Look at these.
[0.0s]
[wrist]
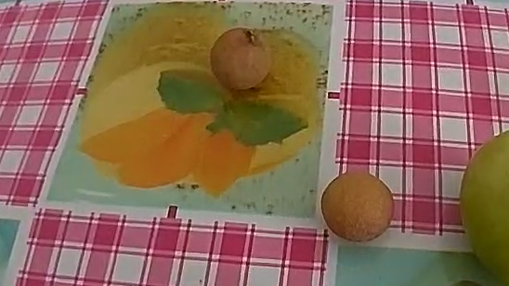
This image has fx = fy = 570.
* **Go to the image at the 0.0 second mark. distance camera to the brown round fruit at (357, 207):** 0.19 m
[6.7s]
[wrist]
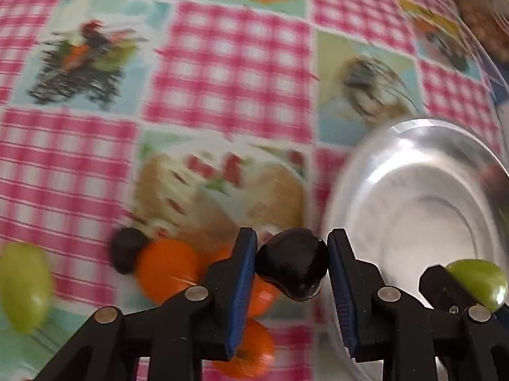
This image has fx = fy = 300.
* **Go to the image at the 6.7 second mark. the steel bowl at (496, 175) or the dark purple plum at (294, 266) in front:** the dark purple plum
